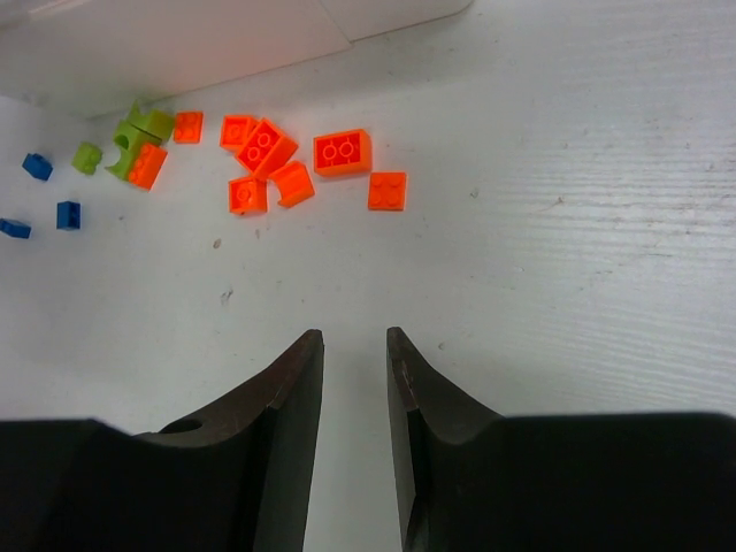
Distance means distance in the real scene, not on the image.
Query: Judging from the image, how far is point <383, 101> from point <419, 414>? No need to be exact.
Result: Around 161 millimeters
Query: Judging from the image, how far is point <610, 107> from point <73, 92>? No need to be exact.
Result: Around 253 millimeters
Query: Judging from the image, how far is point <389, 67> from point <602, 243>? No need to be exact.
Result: Around 117 millimeters
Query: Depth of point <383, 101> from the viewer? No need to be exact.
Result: Around 202 millimeters
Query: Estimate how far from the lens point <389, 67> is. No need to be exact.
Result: Around 202 millimeters
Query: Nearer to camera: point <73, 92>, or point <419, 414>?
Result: Point <419, 414>
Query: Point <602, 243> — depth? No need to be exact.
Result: Around 167 millimeters
